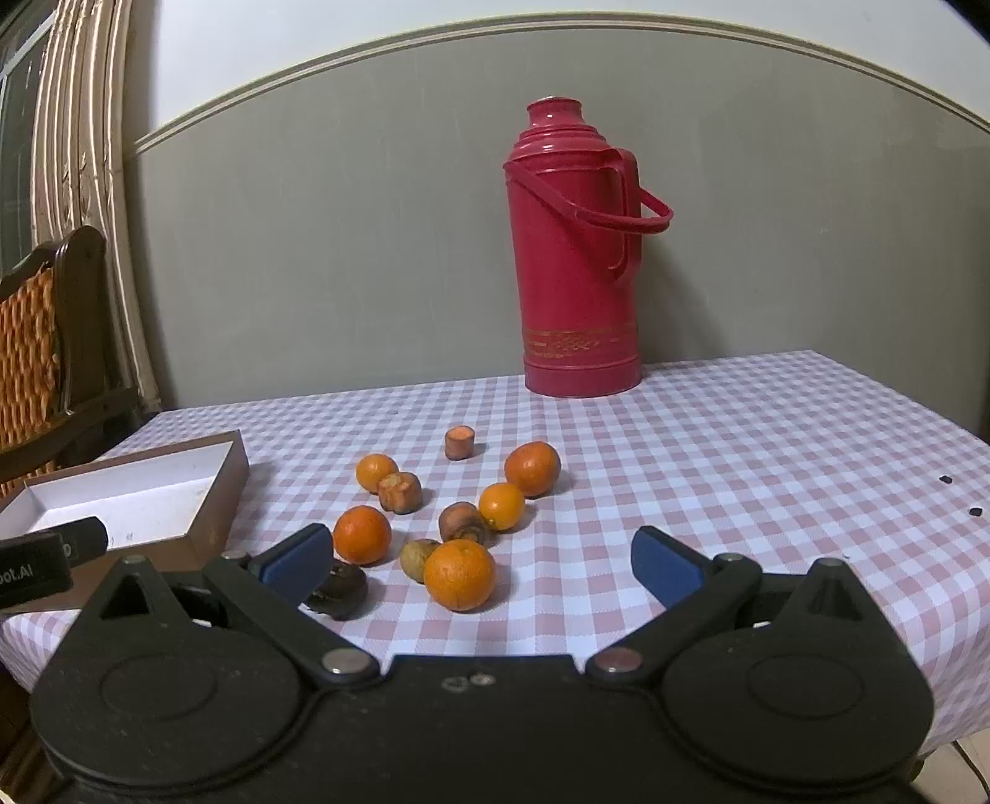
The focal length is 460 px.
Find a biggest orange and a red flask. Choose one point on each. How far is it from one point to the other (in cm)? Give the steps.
Biggest orange: at (458, 576), depth ≈ 22.3 cm
Red flask: at (575, 193), depth ≈ 45.7 cm
Gap across the image ≈ 34.5 cm
Depth gap = 45.7 - 22.3 = 23.4 cm
Straight-line distance = sqrt(gap across the image^2 + depth gap^2) = sqrt(34.5^2 + 23.4^2) = 41.7 cm
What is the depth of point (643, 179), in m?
0.569
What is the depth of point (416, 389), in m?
0.643
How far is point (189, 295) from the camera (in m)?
0.699
